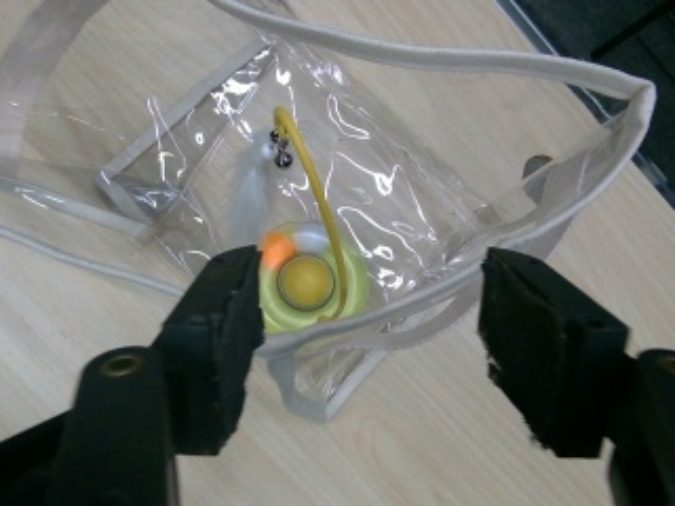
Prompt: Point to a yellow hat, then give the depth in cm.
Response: No yellow hat in this image

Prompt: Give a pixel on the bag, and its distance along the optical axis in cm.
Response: column 146, row 180, 33.6 centimetres

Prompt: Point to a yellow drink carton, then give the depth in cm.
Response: Not in frame

